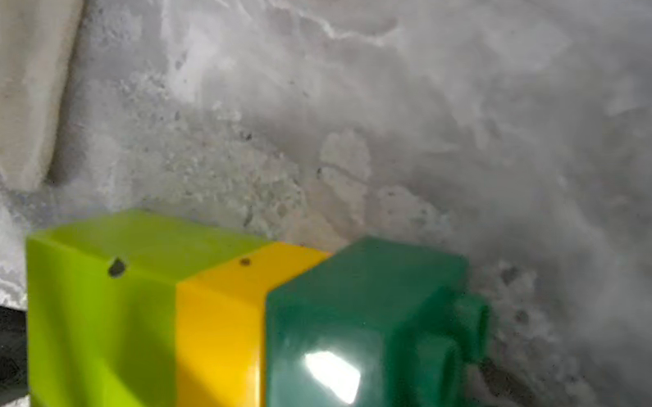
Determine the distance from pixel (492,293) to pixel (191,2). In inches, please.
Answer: 3 in
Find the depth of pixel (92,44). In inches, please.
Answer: 5 in
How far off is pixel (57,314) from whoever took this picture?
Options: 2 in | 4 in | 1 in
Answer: 4 in
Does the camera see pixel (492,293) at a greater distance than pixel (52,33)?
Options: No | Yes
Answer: No
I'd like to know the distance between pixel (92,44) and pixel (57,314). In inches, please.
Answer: 2 in
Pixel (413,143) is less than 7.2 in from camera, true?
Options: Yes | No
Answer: Yes
